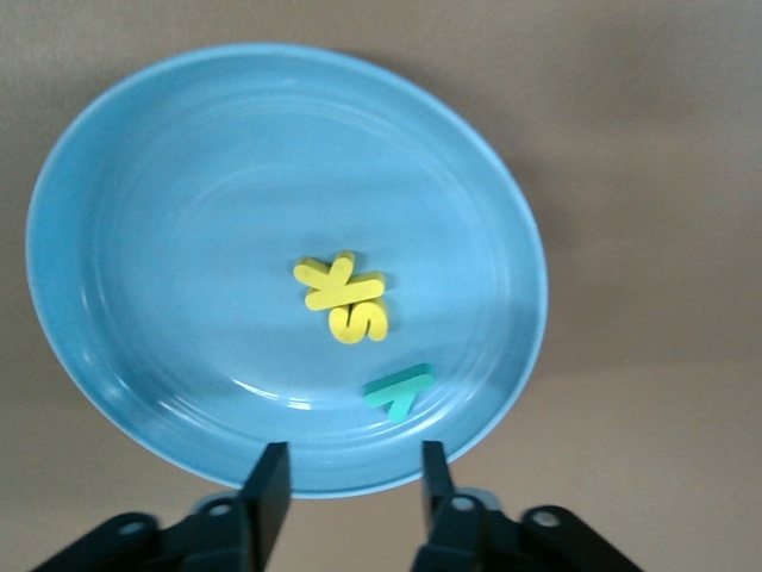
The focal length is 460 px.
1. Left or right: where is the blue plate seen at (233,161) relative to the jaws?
Left.
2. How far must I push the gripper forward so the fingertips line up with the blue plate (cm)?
1.4 cm.
